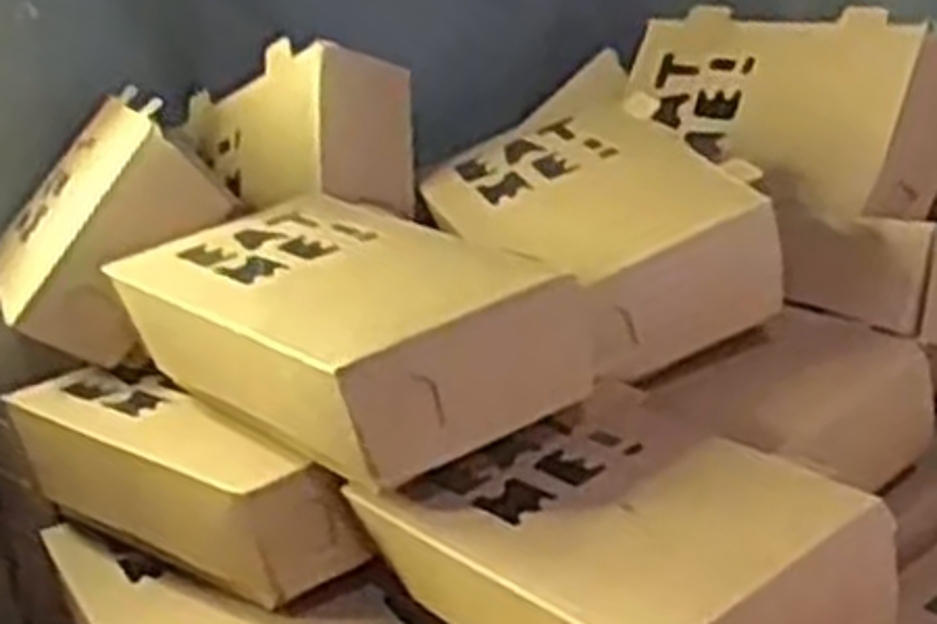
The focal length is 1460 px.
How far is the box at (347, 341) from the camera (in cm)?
48.3
